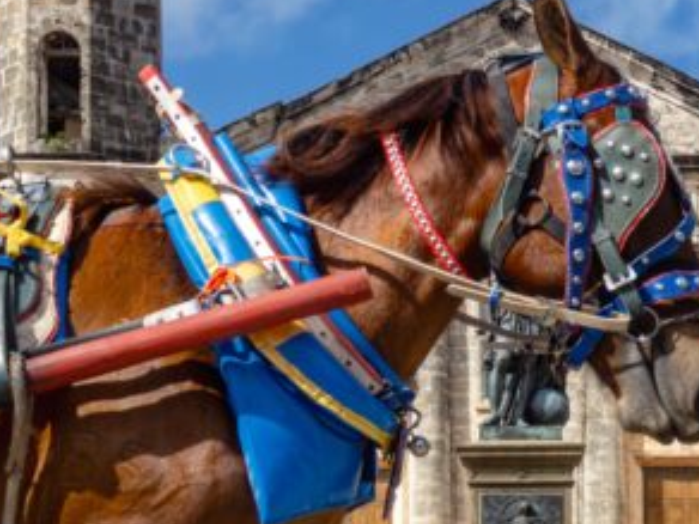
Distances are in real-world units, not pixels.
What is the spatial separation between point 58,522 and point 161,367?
0.35 m

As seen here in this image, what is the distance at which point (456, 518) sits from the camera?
1238 inches

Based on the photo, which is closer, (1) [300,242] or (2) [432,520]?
(1) [300,242]

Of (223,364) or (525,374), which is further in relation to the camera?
(525,374)

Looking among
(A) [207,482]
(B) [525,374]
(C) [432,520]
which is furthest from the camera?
(C) [432,520]

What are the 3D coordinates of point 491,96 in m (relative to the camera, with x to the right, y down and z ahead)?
(0.31, -0.36, 4.00)

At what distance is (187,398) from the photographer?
358cm

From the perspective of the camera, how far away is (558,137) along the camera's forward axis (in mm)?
3820

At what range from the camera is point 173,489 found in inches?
137

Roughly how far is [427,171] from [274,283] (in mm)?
510

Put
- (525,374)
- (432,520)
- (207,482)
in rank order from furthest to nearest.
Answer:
(432,520) → (525,374) → (207,482)

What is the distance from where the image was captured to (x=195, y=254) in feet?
12.3

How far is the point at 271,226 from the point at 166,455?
1.89 ft

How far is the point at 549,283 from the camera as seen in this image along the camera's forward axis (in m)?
3.90

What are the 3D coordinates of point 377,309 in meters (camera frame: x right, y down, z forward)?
(0.06, 0.10, 3.89)

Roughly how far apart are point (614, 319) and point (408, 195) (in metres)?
0.54

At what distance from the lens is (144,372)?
3587mm

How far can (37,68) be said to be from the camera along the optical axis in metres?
31.7

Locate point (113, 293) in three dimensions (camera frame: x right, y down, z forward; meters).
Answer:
(-0.48, 0.06, 3.79)

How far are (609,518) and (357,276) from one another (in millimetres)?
28016

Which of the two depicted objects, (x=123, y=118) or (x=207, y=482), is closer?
(x=207, y=482)

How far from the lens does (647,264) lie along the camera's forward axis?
381cm

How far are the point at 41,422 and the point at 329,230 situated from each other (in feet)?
2.37
